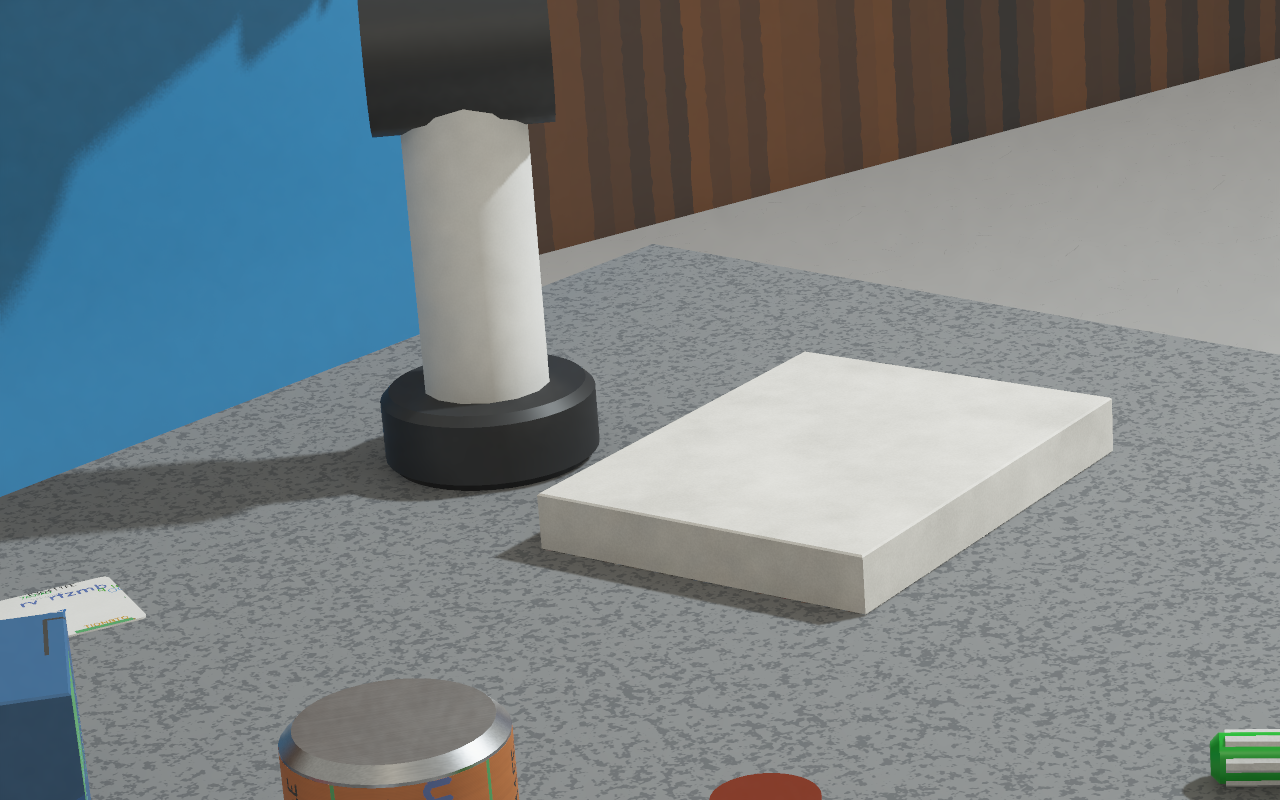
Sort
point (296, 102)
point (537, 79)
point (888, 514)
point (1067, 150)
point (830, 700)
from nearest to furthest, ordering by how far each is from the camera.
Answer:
point (830, 700), point (888, 514), point (537, 79), point (296, 102), point (1067, 150)

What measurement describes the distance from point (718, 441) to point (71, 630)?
0.287 meters

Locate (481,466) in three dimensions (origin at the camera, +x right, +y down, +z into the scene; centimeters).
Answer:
(-7.0, 2.9, 143.1)

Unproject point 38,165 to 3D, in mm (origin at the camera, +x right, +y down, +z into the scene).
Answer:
(-295, -115, 1599)

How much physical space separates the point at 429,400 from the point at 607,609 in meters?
0.192

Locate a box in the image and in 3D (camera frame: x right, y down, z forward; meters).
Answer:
(827, 479), at (0.078, 0.033, 1.349)

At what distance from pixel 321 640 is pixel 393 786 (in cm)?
40.9

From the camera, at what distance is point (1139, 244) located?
4.193m

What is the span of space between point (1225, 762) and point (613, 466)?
1.187 feet

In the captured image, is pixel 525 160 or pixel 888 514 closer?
pixel 888 514

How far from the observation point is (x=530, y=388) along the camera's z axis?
1.451m

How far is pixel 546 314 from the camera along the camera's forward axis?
5.512 ft

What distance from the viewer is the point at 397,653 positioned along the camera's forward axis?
4.175 feet

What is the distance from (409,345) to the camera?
1.647 metres

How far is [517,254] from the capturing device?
4.691ft

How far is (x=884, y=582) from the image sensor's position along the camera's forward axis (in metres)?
1.283

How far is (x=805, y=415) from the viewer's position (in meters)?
1.426

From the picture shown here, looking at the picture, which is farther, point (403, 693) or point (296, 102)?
point (296, 102)
